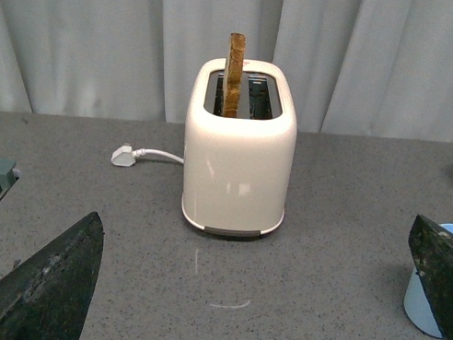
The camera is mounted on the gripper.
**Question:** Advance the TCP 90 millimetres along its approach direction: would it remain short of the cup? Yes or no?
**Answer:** Yes.

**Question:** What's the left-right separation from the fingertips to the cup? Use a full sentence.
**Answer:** Centering the tool tip on the cup calls for a sideways translation of 197 millimetres right.

